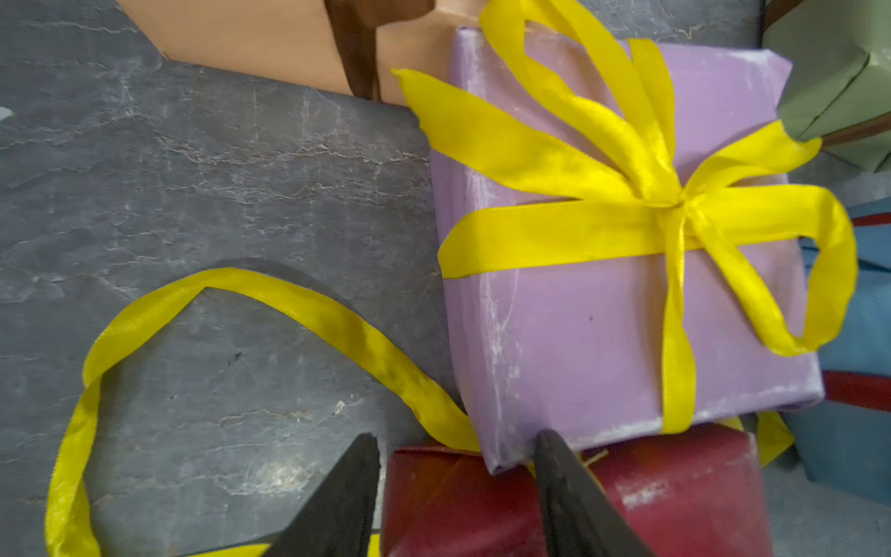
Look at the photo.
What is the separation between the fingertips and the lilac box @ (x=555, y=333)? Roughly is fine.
5 centimeters
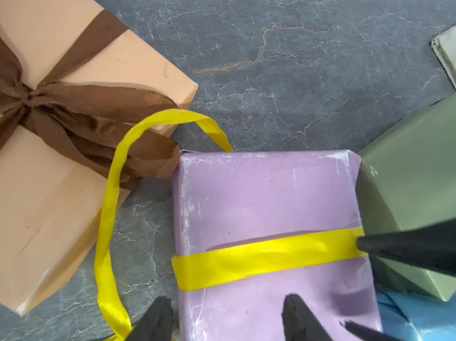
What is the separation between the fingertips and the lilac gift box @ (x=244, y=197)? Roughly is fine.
7 centimeters
